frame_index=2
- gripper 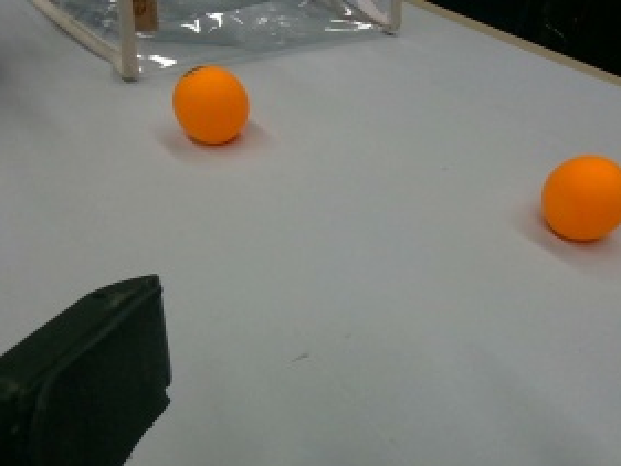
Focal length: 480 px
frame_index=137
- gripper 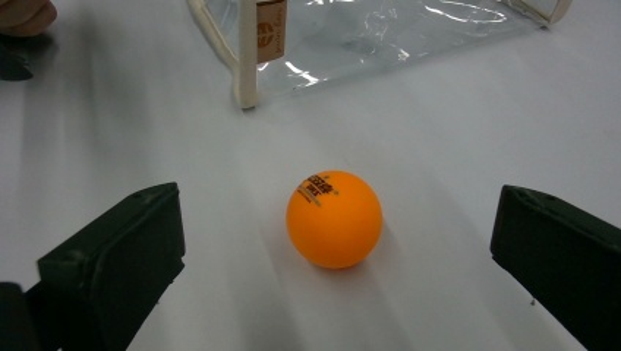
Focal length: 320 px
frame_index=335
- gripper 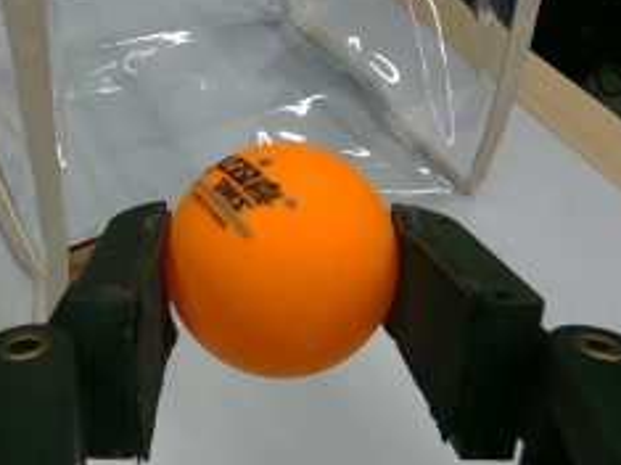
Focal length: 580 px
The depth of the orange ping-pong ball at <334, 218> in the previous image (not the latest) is 11.5 centimetres.
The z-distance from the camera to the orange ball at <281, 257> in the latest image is 6.9 centimetres.
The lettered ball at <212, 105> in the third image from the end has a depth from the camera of 24.7 centimetres.
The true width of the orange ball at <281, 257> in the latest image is 3.2 centimetres.
